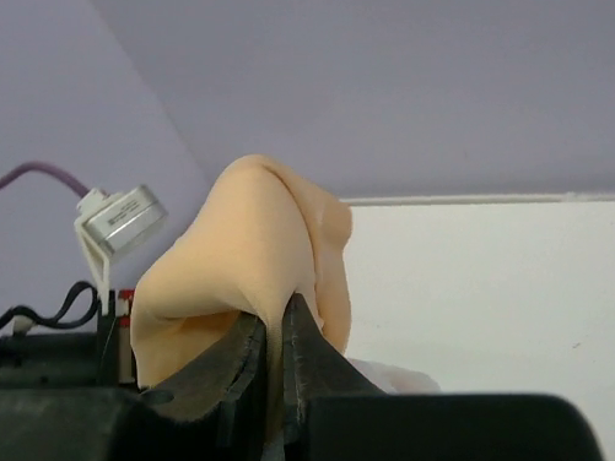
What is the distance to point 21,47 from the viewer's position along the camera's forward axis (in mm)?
690

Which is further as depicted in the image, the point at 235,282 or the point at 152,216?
the point at 152,216

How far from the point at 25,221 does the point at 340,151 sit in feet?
1.548

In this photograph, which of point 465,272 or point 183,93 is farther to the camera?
point 183,93

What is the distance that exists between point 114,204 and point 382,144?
451mm

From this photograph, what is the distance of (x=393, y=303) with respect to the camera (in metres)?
0.521

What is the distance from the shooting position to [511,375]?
0.393 metres

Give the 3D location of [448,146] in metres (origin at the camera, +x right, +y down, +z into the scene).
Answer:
(0.173, -0.103, 0.604)

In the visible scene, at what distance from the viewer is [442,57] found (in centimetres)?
52.8

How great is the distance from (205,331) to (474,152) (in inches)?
20.44

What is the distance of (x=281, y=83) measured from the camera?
674mm

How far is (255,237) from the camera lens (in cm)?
13.8

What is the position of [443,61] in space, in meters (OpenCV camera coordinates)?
(0.147, -0.182, 0.531)

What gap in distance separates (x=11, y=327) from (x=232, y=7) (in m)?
0.489

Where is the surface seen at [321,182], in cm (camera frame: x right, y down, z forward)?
(2.1, -7.6, 77.4)

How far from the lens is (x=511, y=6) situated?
46.0cm

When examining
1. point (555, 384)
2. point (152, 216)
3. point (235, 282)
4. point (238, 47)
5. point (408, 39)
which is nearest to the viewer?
point (235, 282)

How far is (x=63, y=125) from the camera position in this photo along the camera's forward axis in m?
0.735

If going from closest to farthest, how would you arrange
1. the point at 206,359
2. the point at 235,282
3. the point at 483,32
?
1. the point at 206,359
2. the point at 235,282
3. the point at 483,32

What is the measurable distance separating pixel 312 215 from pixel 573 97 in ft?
1.417

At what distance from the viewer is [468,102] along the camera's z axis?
1.803 ft

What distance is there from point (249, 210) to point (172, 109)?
760 mm

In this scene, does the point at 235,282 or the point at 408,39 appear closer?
the point at 235,282
